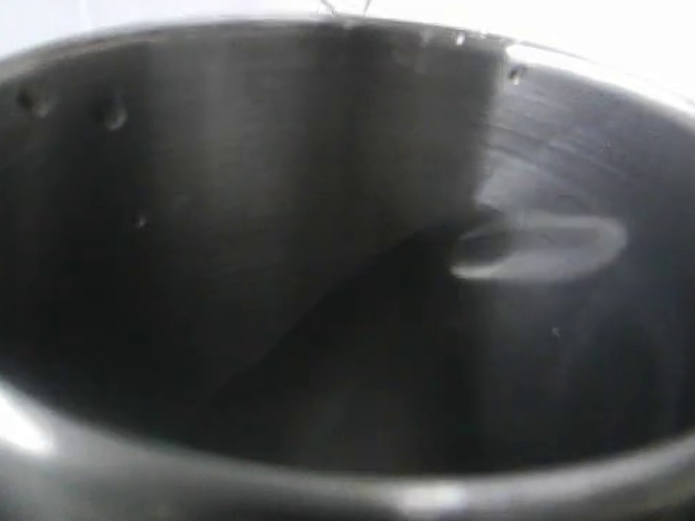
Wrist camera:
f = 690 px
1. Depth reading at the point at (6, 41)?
45.8 cm
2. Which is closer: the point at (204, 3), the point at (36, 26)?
the point at (36, 26)
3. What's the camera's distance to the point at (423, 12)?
63.5 cm
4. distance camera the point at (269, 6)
65.4 cm
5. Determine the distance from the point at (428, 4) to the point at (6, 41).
36.3 cm
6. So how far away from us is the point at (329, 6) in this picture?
70.6 cm
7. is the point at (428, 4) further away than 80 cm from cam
no
